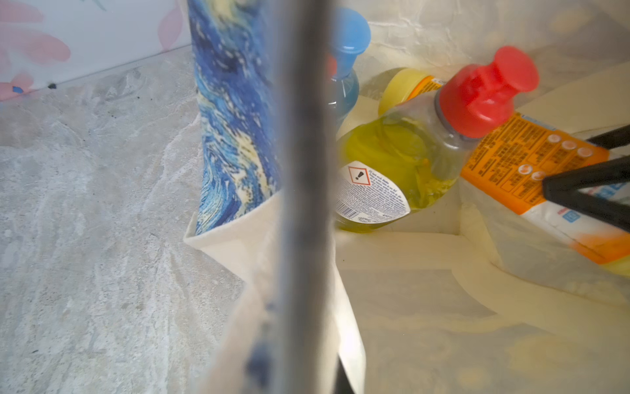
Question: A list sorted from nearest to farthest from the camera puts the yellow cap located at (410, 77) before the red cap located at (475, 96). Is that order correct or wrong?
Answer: wrong

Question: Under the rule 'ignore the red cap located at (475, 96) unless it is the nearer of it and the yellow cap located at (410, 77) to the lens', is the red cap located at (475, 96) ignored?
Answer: no

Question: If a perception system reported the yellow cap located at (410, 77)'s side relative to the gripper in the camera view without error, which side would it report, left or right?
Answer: right

